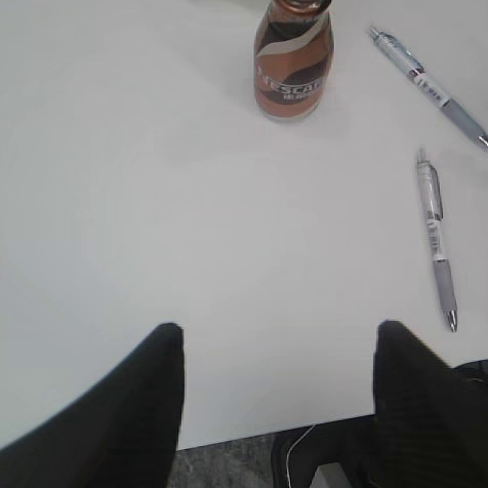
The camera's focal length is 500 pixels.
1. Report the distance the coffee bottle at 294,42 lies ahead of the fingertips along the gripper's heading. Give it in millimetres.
About 243 millimetres
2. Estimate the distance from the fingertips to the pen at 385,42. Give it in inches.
About 15.2 inches
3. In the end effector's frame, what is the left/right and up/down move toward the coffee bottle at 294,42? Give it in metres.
Right by 0.011 metres, up by 0.066 metres
